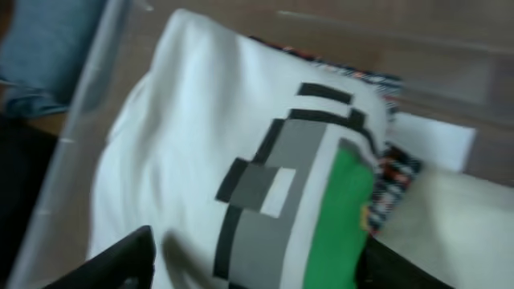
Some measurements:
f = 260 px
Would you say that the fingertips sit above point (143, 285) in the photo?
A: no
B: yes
B: yes
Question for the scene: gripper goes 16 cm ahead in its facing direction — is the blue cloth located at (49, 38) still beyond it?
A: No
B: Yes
B: Yes
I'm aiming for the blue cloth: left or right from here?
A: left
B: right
A: left
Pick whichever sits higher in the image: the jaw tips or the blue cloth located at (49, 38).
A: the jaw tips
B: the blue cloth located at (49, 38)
B: the blue cloth located at (49, 38)
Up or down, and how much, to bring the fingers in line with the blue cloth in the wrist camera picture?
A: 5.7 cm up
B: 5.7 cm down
A: 5.7 cm up
